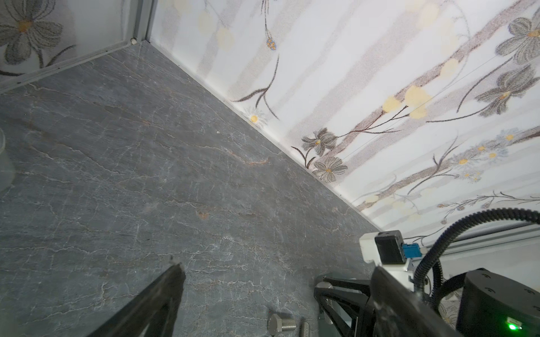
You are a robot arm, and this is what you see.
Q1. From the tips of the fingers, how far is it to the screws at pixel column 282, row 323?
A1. 285 mm

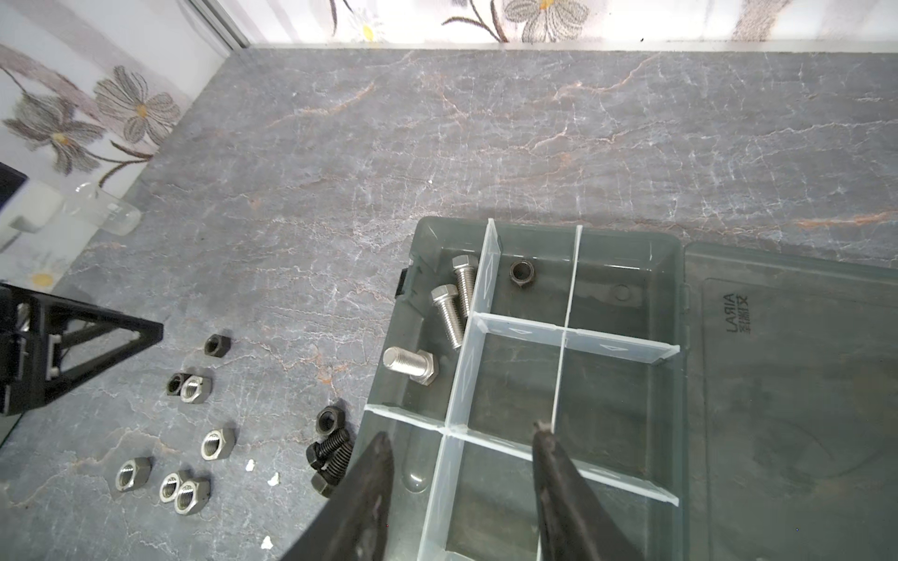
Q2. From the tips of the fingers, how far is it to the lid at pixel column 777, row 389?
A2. 235 mm

